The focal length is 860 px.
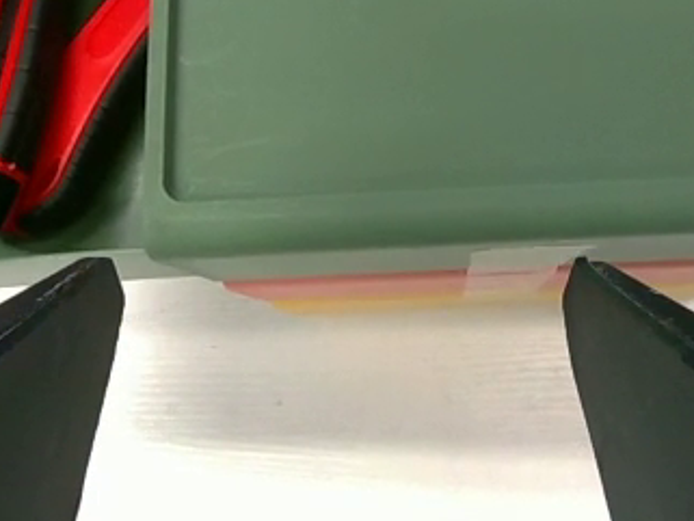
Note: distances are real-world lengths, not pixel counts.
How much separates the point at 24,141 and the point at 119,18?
5.3 cm

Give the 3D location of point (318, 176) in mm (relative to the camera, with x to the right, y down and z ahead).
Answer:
(-7, -21, 214)

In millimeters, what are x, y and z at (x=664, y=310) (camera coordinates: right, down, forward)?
(42, 6, 114)

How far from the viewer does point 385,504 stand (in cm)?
41.2

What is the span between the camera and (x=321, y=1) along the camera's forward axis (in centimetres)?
22.0

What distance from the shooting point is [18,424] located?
107 mm

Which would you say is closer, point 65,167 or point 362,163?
point 362,163

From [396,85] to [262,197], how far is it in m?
0.044

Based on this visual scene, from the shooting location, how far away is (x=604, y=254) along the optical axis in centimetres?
23.1

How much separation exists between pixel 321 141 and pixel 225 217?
1.20 inches

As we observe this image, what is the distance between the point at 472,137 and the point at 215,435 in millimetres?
261

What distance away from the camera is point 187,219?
8.43 inches

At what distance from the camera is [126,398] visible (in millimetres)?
432

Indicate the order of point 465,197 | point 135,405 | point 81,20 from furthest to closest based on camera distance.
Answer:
point 135,405 → point 81,20 → point 465,197

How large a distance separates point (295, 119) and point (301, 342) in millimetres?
223

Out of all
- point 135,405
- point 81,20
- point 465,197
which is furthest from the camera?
point 135,405

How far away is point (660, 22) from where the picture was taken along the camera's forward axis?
0.208 metres

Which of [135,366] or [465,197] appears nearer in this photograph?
[465,197]

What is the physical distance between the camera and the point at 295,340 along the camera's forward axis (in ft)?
1.401

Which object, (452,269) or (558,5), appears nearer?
(558,5)

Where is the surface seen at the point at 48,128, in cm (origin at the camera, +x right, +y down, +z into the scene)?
(-9.9, -4.4, 27.8)

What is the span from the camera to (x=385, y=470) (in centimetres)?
41.4

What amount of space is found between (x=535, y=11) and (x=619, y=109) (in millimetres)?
33
